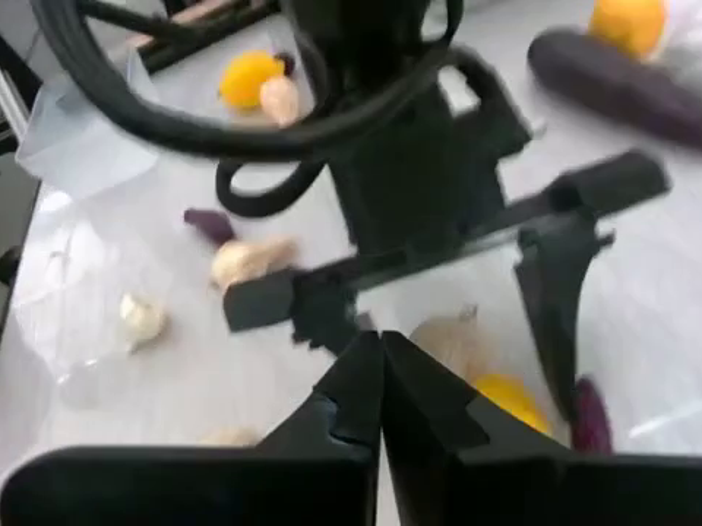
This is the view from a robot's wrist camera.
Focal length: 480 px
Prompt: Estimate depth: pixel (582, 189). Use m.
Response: Roughly 0.187 meters

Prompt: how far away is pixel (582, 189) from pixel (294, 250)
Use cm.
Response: Roughly 21.9 centimeters

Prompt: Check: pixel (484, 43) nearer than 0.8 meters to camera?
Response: Yes

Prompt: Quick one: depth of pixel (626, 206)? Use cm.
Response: Roughly 18.7 centimeters

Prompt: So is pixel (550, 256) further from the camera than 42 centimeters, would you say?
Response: No

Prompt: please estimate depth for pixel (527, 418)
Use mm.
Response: Roughly 202 millimeters

